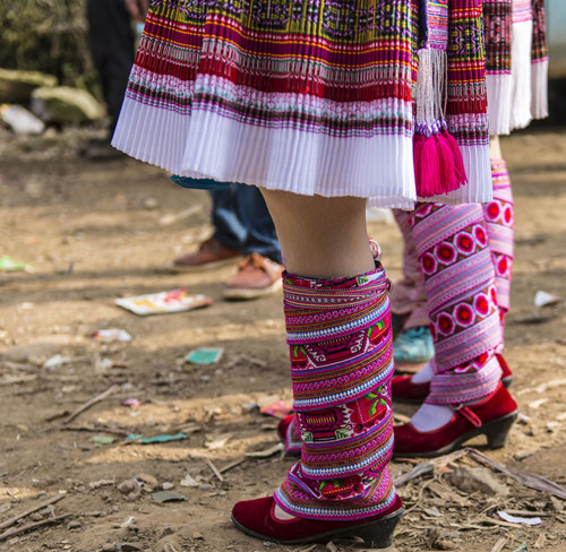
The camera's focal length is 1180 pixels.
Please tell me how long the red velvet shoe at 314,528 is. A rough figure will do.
approximately 0.2 meters
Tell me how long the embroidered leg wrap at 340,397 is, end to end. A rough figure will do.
approximately 0.3 meters
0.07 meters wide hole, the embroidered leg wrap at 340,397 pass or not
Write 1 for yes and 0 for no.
0
